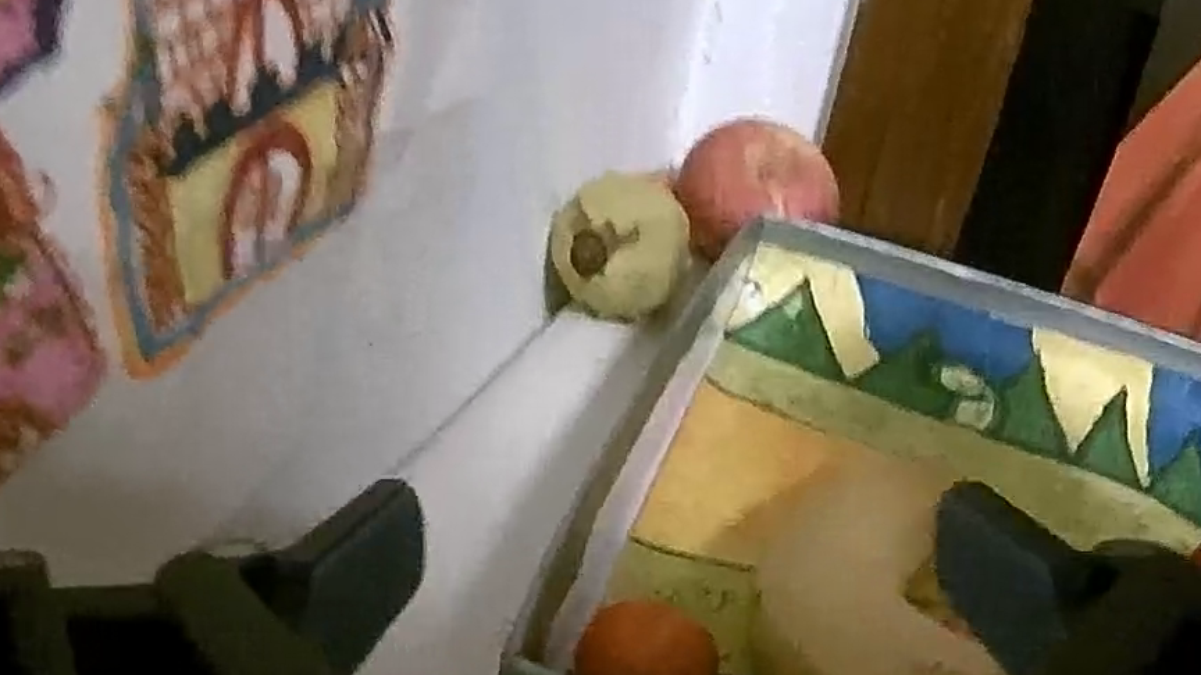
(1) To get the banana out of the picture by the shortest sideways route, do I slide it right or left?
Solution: right
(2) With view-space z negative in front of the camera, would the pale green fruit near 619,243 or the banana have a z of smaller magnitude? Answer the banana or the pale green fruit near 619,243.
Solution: the banana
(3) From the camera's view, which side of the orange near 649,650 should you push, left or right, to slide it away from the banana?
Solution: right
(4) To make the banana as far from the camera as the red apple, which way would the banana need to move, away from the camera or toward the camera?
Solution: away from the camera
